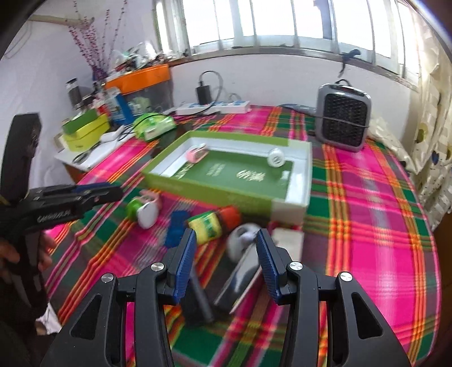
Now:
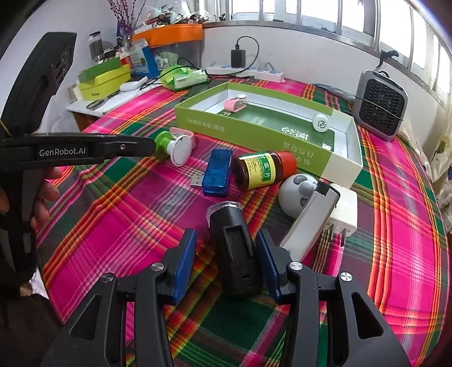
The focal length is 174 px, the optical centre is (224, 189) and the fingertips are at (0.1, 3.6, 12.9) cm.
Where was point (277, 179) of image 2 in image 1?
[224, 232]
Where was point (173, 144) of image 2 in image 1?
[139, 213]
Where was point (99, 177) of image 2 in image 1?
[91, 238]
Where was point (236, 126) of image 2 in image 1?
[189, 187]
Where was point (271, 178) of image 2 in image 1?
[217, 234]
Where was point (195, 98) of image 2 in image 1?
[158, 157]
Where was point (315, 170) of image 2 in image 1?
[263, 214]
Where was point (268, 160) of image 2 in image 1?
[210, 221]
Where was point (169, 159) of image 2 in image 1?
[140, 224]
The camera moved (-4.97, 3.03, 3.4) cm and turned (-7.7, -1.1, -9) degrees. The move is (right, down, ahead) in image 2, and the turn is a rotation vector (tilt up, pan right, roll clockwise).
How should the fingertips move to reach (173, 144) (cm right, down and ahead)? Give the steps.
Same point in image 1: (139, 213)
Lens distortion: too large to triangulate
Estimated depth ~ 16.3 cm
Right of the camera ~ -5.1 cm
Down from the camera ~ -4.4 cm
From the fingertips = (right, down, depth) - fingertips = (-5.1, -4.4, 16.3) - (0.1, 3.6, 12.9) = (-5.2, -8.0, 3.4) cm
If I closed now, would that point be between the fingertips? no
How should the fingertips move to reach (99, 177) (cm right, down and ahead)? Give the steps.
Same point in image 1: (91, 238)
Lens distortion: too large to triangulate
Estimated depth ~ 17.7 cm
Right of the camera ~ -15.8 cm
Down from the camera ~ -1.4 cm
From the fingertips = (right, down, depth) - fingertips = (-15.8, -1.4, 17.7) - (0.1, 3.6, 12.9) = (-15.9, -5.0, 4.8) cm
If I closed now, would that point be between the fingertips? no
